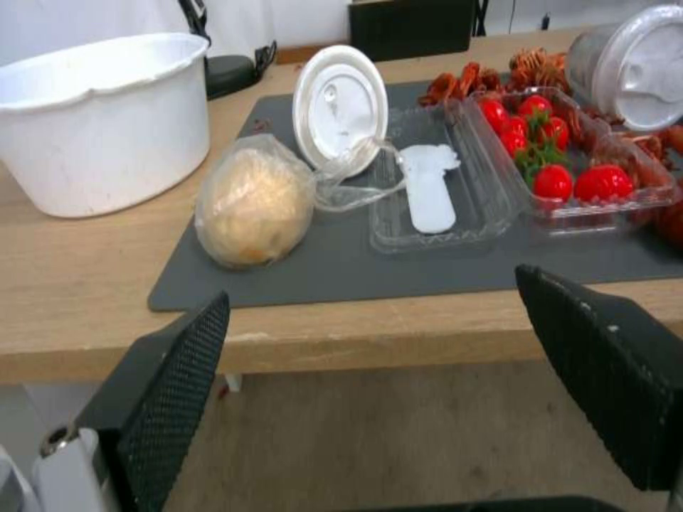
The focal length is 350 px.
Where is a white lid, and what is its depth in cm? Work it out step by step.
Location: (340, 107)
Edges: (293, 121), (382, 80)
Size in pixels = √((382 − 293)² + (121 − 80)²) = 98 px
True size ≈ 8.7 cm
Distance from the camera = focal length × true size / size in pixels = 350 × 8.7 / 98 = 31.1 cm
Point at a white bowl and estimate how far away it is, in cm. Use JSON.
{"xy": [105, 119], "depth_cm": 29.9}
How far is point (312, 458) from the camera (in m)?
0.949
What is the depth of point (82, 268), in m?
0.290
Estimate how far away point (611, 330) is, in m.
0.078
